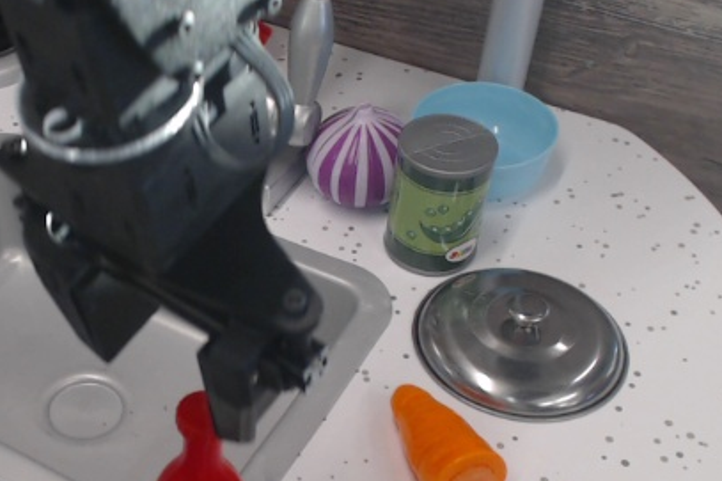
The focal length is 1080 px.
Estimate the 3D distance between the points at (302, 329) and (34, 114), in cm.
7.5
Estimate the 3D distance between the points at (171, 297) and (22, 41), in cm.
8.4
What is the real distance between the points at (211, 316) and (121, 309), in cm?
6.3
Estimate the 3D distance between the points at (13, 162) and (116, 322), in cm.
6.6
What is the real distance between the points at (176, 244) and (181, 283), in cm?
0.9
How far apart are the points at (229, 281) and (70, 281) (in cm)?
6.2
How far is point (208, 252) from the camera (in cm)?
25.9
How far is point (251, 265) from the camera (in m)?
0.26
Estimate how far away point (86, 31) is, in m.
0.20
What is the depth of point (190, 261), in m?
0.26
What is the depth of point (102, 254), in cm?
26.2
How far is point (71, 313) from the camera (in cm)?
31.0
